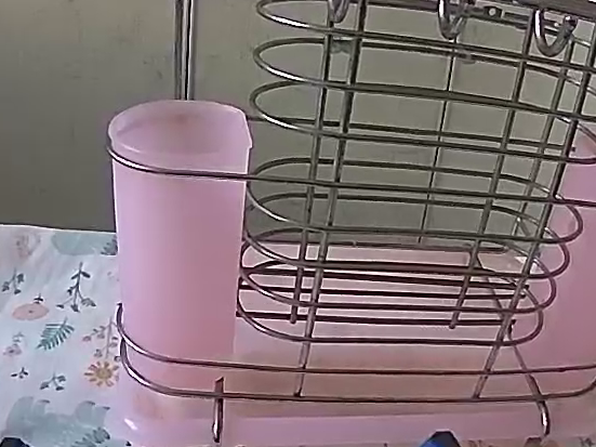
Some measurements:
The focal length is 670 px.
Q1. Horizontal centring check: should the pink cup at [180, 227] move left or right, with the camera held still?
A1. Right

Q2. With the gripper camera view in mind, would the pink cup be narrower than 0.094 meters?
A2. Yes

